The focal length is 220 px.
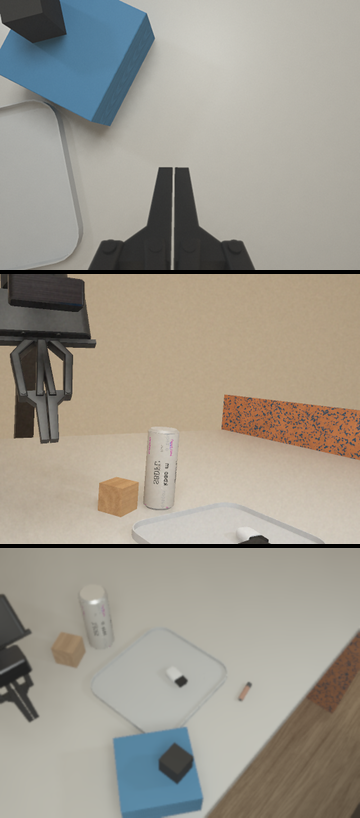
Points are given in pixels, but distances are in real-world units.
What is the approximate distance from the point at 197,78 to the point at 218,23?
7.6cm

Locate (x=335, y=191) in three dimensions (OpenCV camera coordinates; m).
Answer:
(0.184, 0.067, 0.260)

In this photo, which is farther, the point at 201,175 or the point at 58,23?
the point at 201,175

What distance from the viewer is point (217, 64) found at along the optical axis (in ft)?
0.90

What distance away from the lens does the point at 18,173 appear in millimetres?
277

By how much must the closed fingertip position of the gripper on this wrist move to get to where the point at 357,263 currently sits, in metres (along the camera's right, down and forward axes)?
(0.208, 0.127, 0.137)

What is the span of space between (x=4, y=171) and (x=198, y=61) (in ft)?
0.92

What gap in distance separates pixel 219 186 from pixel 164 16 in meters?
0.23

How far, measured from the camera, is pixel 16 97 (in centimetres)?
28.5

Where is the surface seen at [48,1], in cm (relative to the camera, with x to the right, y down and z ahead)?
(-12.3, -12.4, 20.5)

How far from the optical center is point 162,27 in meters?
0.28

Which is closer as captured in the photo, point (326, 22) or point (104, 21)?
point (104, 21)

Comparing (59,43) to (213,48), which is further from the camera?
(213,48)

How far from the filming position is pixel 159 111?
0.28m

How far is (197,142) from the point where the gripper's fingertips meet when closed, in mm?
155

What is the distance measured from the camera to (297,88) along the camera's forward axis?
0.27 m

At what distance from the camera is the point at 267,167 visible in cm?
26.5

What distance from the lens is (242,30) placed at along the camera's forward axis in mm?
275

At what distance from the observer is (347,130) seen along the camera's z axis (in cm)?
26.3

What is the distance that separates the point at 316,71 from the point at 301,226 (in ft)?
0.61

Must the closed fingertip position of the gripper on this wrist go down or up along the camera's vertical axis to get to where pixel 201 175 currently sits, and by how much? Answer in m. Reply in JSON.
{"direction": "down", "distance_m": 0.028}

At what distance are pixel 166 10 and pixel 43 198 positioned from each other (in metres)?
0.28

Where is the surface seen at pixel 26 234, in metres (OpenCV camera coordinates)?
(-0.190, 0.123, 0.272)

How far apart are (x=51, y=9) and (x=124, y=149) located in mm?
161

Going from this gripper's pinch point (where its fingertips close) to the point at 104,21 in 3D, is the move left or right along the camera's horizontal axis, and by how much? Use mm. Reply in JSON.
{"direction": "left", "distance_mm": 74}
